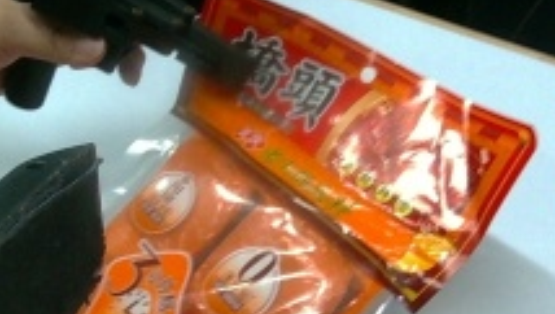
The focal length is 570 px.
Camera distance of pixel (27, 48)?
Around 29.4 centimetres.
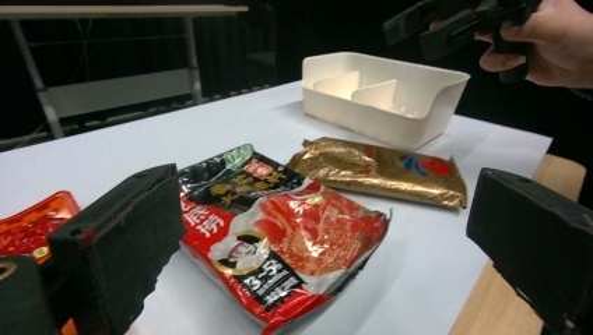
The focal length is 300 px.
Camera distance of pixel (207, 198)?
Around 28.4 centimetres.
